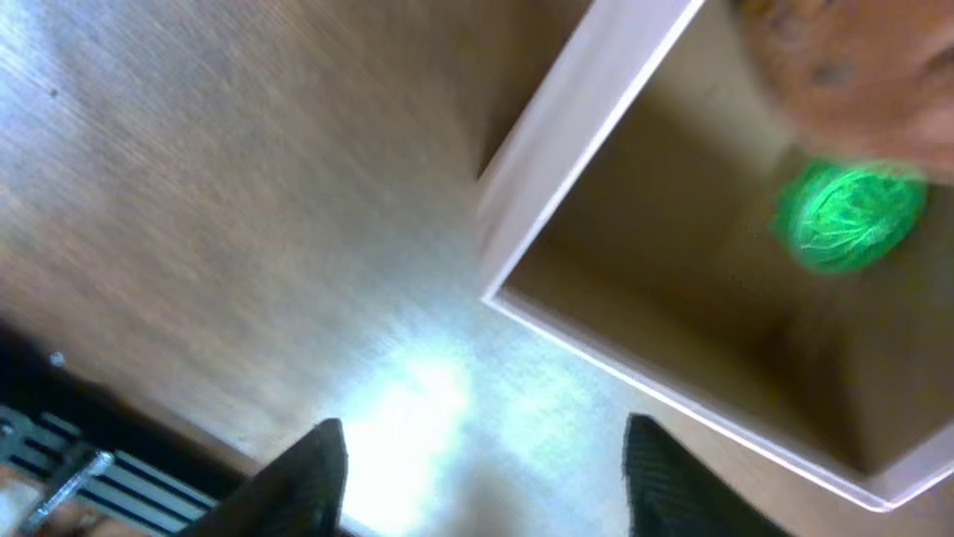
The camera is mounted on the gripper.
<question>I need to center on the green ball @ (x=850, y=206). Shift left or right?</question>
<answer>Right.</answer>
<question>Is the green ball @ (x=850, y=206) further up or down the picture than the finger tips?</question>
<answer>Up.</answer>
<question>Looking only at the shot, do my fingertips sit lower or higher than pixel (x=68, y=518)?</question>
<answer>Higher.</answer>
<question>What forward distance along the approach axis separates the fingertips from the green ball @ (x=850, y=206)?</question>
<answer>About 5.3 in.</answer>
